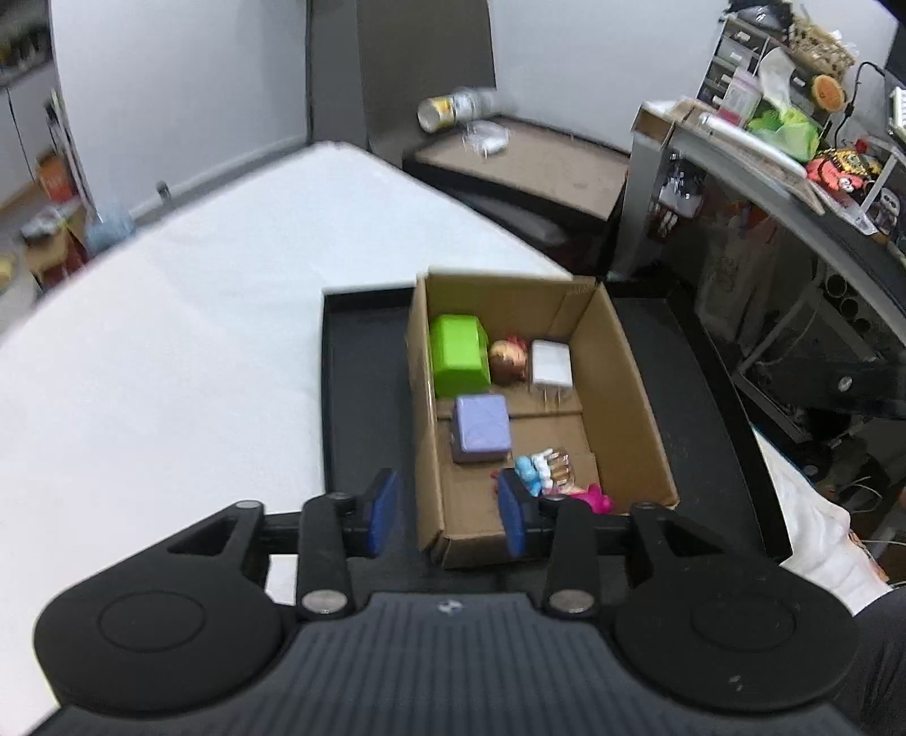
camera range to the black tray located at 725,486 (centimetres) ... 36.0
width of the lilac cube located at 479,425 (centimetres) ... 4.3
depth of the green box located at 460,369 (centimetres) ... 33.2
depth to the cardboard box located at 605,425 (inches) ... 13.1
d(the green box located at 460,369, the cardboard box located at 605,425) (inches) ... 5.1
